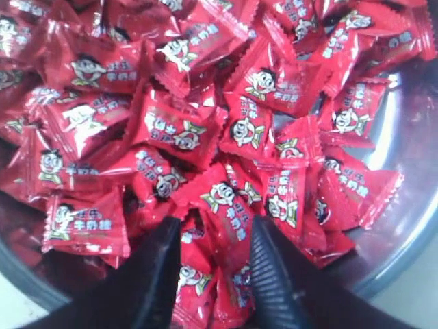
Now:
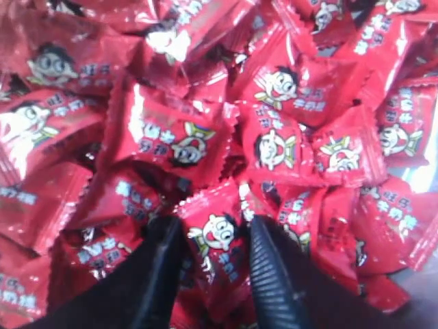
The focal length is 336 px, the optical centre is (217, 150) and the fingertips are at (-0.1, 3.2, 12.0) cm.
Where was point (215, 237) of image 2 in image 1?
[221, 196]
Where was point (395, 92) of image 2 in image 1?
[353, 84]
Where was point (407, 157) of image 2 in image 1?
[356, 136]
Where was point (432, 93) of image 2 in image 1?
[380, 89]
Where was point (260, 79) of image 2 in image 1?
[249, 77]
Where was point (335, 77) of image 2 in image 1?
[305, 76]
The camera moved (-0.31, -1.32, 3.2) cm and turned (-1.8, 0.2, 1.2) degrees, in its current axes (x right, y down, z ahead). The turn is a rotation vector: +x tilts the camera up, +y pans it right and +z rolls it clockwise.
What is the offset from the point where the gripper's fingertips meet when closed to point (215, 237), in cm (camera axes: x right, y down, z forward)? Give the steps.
Same point in image 1: (221, 196)
Lens distortion: small
Corrected for the turn = (221, 196) rotated by (1.8, -0.2, -1.2) degrees = (221, 185)
Shift in y = 185 − 237 = -52 px
Pixels from centre = 185 − 150 = 35 px
Depth = (focal length × move down − pixels from centre × move ahead) ÷ shift = (336 × (-1.32) − 35 × 3.2) ÷ (-52) = (-443.52 − 112) ÷ (-52) = -555.52 ÷ (-52) = 10.7 cm
Right of the camera = (x − centre x) × depth ÷ focal length = (215 − 217) × 10.7 ÷ 336 = -0.1 cm
Down from the camera = (y − centre y) × depth ÷ focal length = (237 − 150) × 10.7 ÷ 336 = 2.8 cm
Offset = (right, down, depth) − fingertips = (-0.1, 2.8, 10.7) − (-0.1, 3.2, 12.0) = (0.0, -0.4, -1.3) cm
Between the fingers? yes
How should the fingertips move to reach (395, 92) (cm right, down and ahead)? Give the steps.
Same point in image 1: (353, 84)
Lens distortion: small
Corrected for the turn = (353, 84) rotated by (1.8, -0.2, -1.2) degrees = (351, 70)
Shift in x = 351 − 395 = -44 px
Pixels from centre = 351 − 217 = 134 px
Depth = (focal length × move right − pixels from centre × move ahead) ÷ shift = (336 × (-0.31) − 134 × 3.2) ÷ (-44) = (-104.16 − 428.8) ÷ (-44) = -532.96 ÷ (-44) = 12.1 cm
Right of the camera = (x − centre x) × depth ÷ focal length = (395 − 217) × 12.1 ÷ 336 = 6.4 cm
Down from the camera = (y − centre y) × depth ÷ focal length = (92 − 150) × 12.1 ÷ 336 = -2.1 cm
Offset = (right, down, depth) − fingertips = (6.4, -2.1, 12.1) − (-0.1, 3.2, 12.0) = (6.5, -5.3, 0.1) cm
Between the fingers? no
